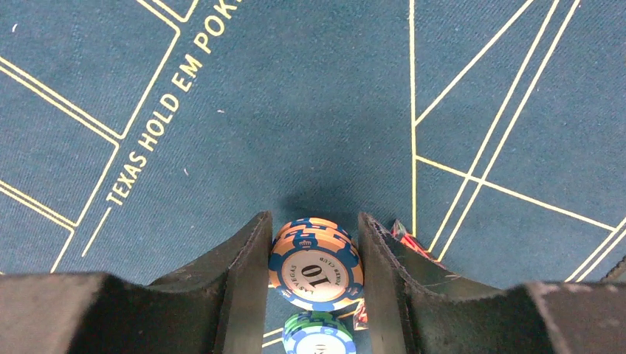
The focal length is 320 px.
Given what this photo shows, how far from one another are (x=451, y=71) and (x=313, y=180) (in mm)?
77

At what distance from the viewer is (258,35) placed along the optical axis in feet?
0.428

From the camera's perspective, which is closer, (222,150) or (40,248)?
(222,150)

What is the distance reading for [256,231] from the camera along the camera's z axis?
11.5 centimetres

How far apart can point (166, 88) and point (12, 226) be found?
127mm

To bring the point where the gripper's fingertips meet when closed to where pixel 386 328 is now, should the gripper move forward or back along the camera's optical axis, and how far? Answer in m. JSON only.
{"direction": "back", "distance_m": 0.054}

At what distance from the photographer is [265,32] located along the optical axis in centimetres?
13.0

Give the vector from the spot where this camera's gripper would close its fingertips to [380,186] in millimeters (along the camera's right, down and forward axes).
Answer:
(32, -24, 6)

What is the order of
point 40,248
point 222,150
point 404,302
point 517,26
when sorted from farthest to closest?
1. point 40,248
2. point 222,150
3. point 517,26
4. point 404,302

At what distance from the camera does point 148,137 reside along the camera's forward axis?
151mm

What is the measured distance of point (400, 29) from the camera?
12.7cm

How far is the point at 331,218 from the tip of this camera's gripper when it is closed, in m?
0.019

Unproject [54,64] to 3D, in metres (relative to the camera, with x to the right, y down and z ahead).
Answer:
(-0.116, -0.052, 0.140)

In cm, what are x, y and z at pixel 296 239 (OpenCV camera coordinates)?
(-0.9, 2.3, 12.9)

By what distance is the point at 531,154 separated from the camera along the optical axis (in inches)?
5.68

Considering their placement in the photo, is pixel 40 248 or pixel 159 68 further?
pixel 40 248

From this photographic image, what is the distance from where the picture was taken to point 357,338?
195mm

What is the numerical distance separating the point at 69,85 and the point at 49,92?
1.1 centimetres

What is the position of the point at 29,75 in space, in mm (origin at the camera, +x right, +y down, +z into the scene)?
(-129, -47, 142)

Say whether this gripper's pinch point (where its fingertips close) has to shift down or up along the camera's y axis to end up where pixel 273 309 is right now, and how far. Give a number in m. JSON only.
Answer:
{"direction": "down", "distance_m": 0.050}

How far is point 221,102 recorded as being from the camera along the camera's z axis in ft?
0.466

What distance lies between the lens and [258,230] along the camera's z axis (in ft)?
0.383

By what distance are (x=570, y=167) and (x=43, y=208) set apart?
0.870 ft

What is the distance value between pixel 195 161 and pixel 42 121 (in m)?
0.074

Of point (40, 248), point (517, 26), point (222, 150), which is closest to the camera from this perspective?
point (517, 26)

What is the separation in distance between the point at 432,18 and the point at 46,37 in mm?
161

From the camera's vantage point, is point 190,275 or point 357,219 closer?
point 190,275
